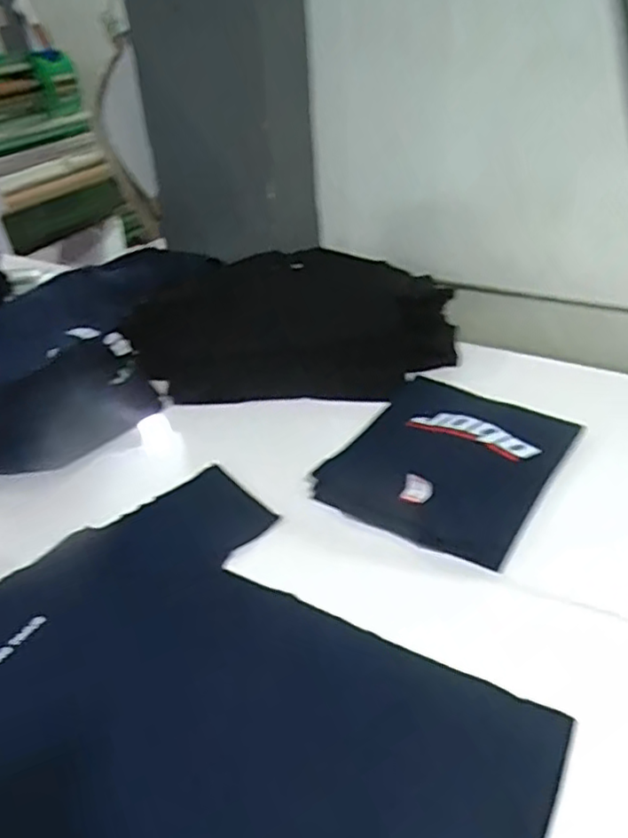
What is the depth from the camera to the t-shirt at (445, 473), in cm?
95.9
